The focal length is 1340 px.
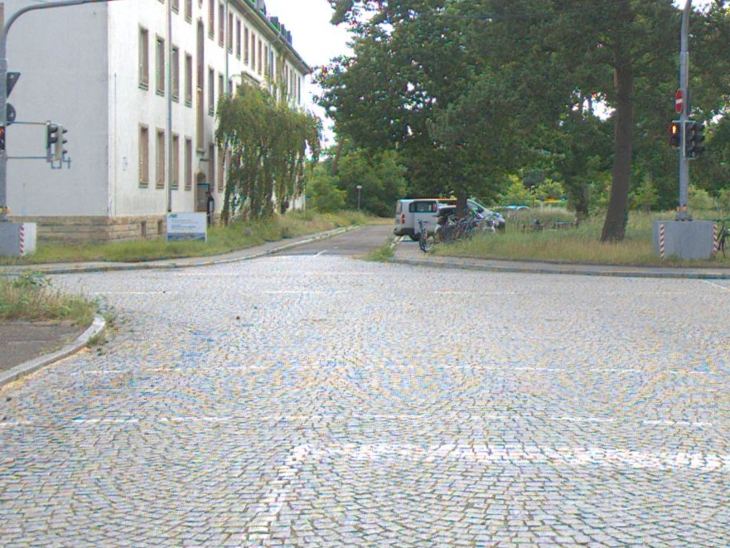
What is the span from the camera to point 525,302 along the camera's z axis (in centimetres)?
2062

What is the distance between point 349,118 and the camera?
53.8m

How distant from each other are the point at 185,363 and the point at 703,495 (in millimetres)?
6985

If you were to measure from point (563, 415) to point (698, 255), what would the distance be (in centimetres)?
2417

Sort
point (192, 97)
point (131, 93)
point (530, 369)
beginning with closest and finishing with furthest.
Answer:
point (530, 369), point (131, 93), point (192, 97)

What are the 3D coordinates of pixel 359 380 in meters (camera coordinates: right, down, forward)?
(-0.05, 0.86, 11.55)

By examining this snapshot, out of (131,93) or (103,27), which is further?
(131,93)

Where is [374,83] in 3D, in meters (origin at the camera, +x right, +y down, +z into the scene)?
(0.40, -7.25, 53.35)

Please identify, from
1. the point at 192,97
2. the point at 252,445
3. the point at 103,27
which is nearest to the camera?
the point at 252,445

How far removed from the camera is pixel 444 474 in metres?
7.67

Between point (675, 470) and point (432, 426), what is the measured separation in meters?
1.90

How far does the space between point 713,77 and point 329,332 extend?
2270 cm

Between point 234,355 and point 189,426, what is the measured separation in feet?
14.5

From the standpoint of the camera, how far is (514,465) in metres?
7.94

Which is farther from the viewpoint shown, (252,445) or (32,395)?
(32,395)

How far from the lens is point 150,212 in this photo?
51324 millimetres

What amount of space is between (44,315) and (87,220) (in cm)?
2884

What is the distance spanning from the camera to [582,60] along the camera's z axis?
1418 inches

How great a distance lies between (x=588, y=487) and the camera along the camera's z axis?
7.31 metres

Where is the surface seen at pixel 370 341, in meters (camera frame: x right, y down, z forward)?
(0.07, 0.71, 14.78)

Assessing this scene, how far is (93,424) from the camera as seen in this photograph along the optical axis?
973cm

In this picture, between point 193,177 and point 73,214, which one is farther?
point 193,177

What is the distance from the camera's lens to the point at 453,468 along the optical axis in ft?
25.4
